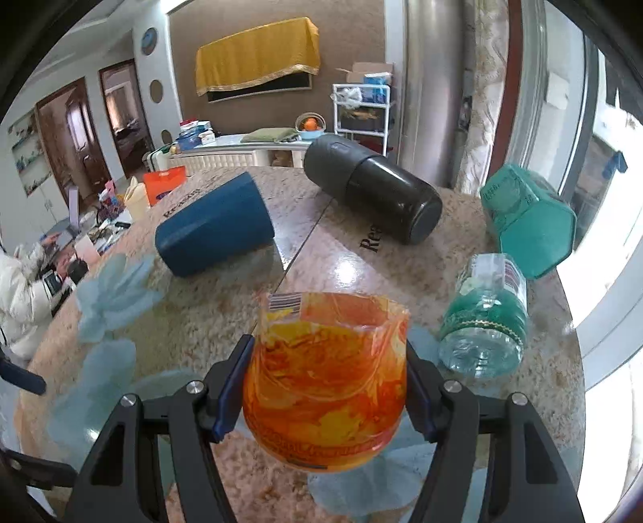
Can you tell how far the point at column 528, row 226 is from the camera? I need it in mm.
Approx. 169 mm.

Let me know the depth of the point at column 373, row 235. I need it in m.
Approx. 0.266 m.

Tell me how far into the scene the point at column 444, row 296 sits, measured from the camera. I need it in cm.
Approx. 20.5 cm.

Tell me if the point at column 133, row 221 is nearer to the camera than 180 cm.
Yes.

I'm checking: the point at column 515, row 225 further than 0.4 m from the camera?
No.

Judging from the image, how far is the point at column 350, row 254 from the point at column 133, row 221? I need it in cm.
Approx. 115.5 cm.

